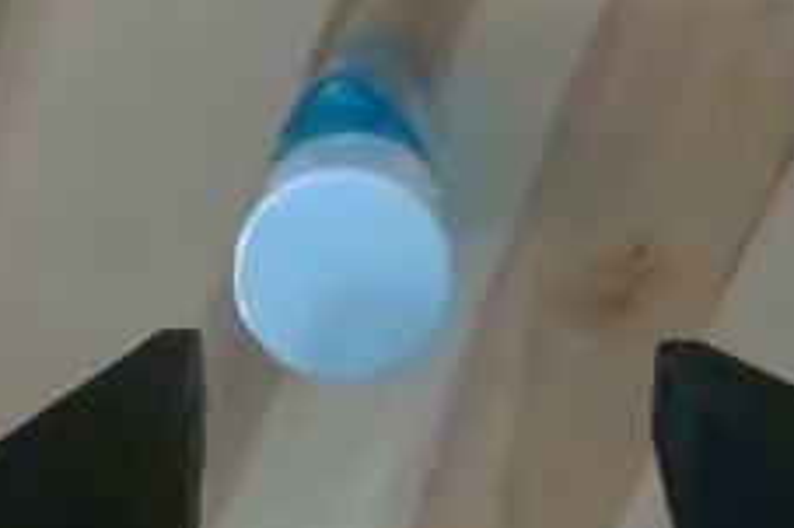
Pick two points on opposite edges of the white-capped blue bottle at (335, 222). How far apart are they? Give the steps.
Actual size ≈ 2.0 cm
Edge pixels: (243, 222), (445, 222)
Size in the image = 445 - 243 = 202 px
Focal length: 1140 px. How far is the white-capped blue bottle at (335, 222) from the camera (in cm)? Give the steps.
Depth = focal length * actual size / size in the image = 1140 * 2.0 / 202 = 11.3 cm
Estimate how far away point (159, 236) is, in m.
0.208
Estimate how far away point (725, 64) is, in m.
0.195
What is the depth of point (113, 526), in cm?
7.7
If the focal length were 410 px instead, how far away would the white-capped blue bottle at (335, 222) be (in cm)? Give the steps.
Depth = focal length * actual size / size in the image = 410 * 2.0 / 202 = 4.1 cm
